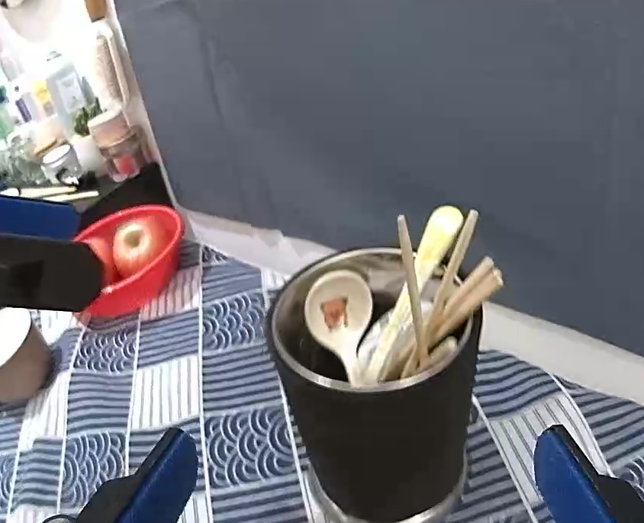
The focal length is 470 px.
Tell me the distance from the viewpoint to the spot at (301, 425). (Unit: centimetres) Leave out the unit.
23.9
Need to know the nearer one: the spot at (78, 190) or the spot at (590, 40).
spot at (590, 40)
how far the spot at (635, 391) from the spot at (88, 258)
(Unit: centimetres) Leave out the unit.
39.8
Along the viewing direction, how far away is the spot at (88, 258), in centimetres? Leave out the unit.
11.2
